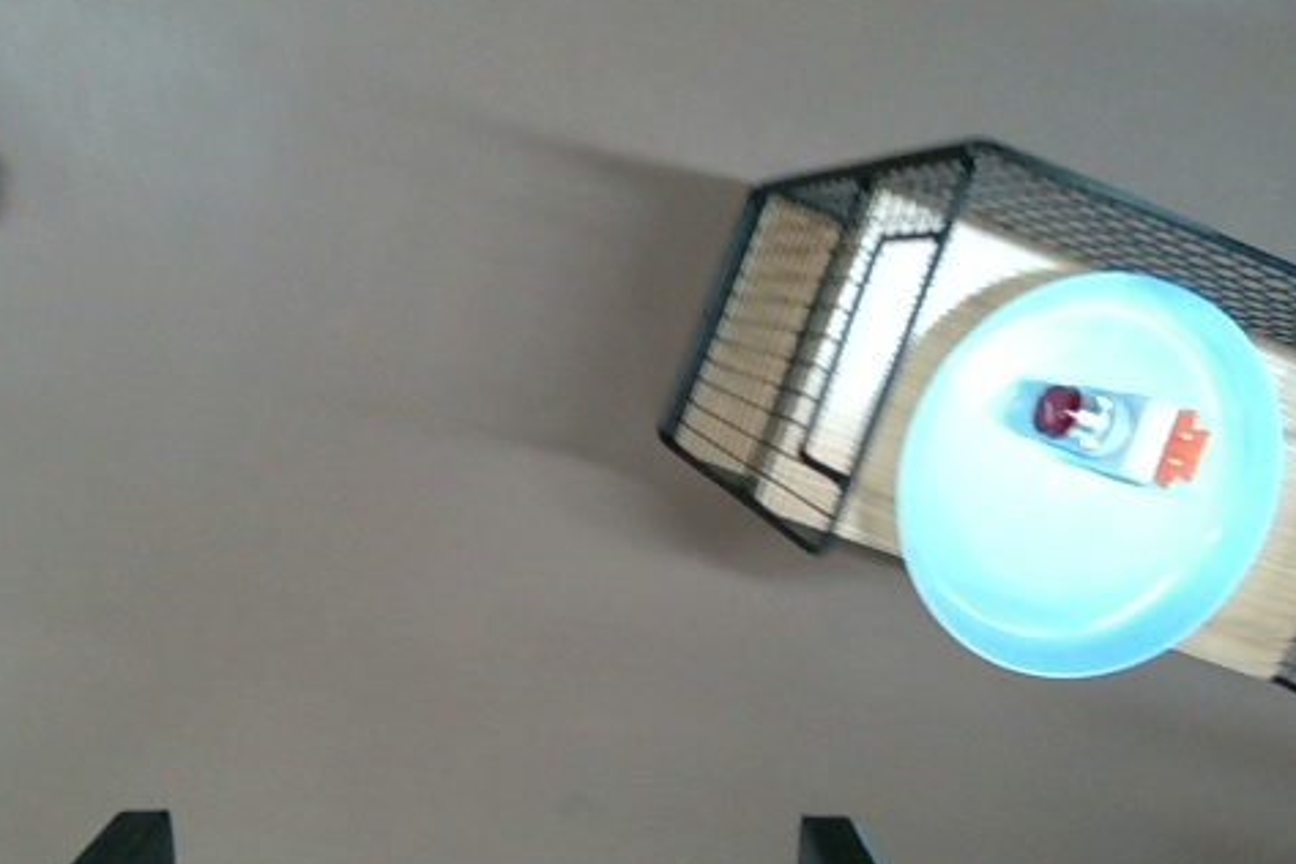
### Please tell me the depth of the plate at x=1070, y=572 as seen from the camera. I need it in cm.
It's 50.1 centimetres away.

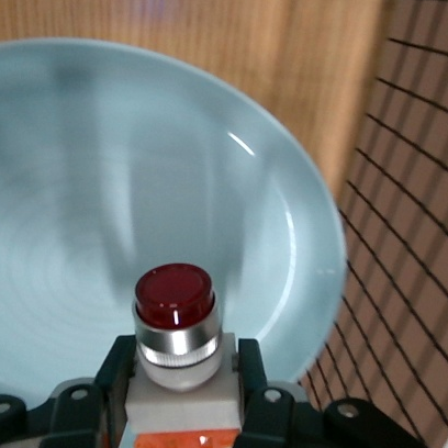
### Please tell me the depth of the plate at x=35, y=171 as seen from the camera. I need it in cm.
It's 15.2 centimetres away.

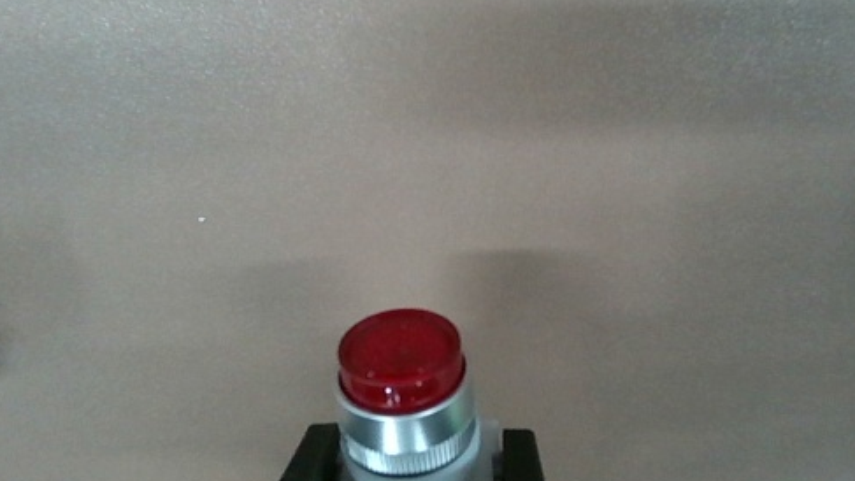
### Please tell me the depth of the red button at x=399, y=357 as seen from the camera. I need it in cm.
It's 12.7 centimetres away.

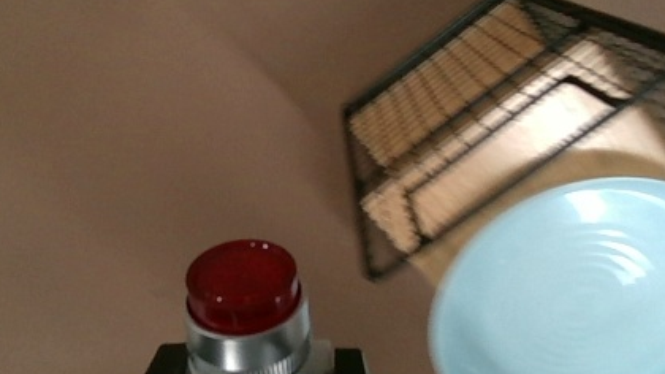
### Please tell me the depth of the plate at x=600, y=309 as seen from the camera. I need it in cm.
It's 37.1 centimetres away.

